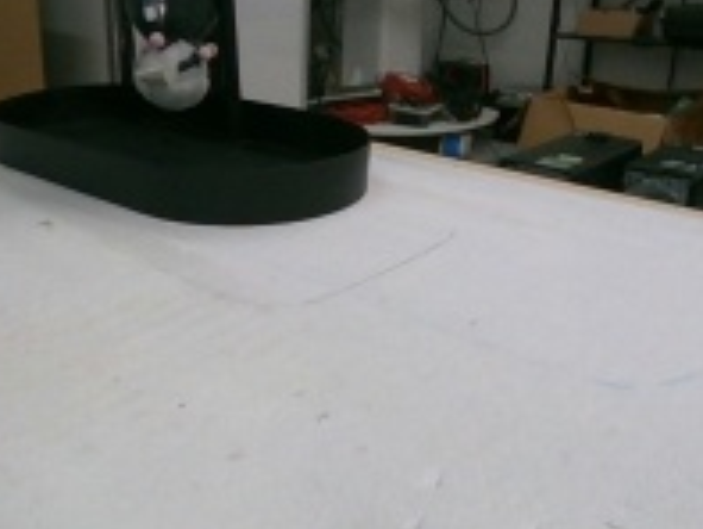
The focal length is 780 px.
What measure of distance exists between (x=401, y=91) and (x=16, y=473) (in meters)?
2.96

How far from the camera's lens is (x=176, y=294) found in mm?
317

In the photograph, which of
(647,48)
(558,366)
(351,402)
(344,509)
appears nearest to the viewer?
(344,509)

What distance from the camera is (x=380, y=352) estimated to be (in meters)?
0.28

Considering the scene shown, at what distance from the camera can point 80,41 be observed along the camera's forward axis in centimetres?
225.4

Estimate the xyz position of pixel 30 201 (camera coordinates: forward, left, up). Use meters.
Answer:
(0.421, 0.181, 0.035)

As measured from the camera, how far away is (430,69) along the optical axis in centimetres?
351.6

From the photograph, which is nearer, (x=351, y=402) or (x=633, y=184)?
(x=351, y=402)

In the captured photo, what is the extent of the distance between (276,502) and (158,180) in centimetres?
23.4

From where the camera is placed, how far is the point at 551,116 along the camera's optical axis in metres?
2.66

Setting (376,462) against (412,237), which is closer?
(376,462)

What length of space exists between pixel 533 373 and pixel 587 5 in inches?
129.56

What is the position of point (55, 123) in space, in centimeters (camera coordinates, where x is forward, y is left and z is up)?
(58.4, 23.2, 11.0)

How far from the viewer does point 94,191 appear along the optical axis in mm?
431

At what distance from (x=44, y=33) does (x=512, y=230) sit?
2.31 metres

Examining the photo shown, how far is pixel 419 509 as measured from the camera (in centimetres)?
20.4

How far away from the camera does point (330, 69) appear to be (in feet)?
10.36
